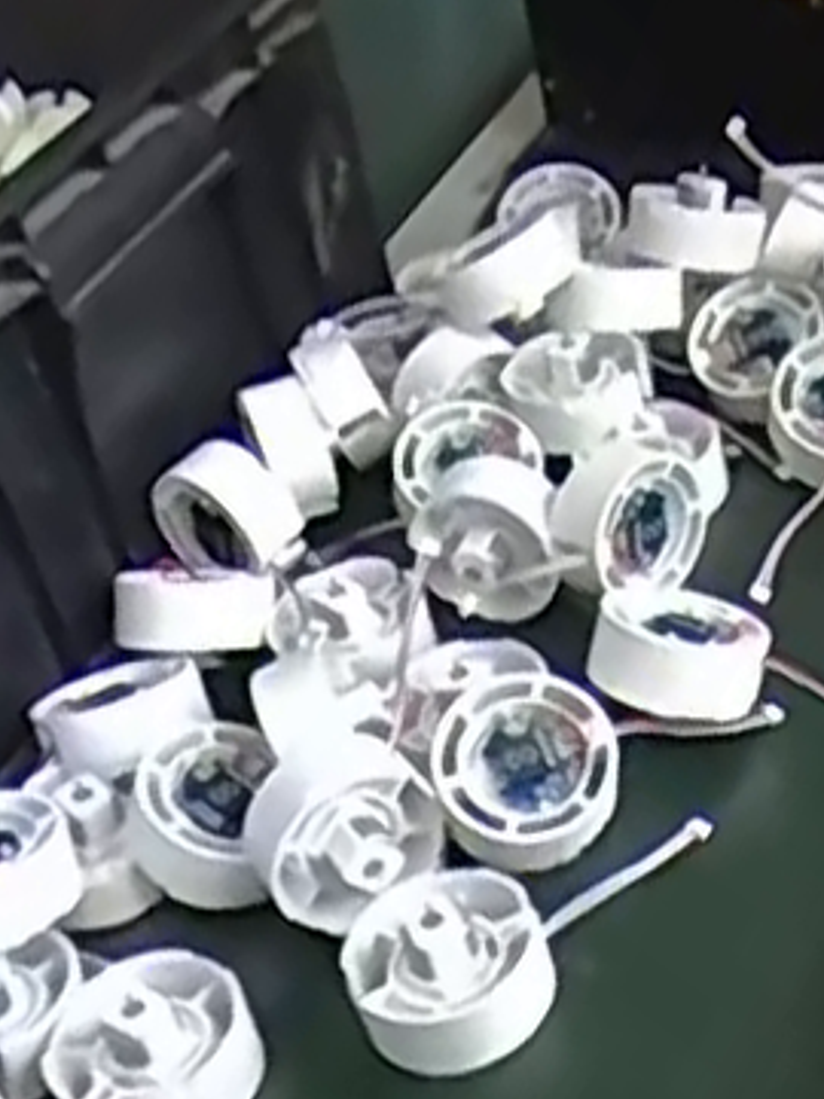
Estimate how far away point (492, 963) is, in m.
0.509
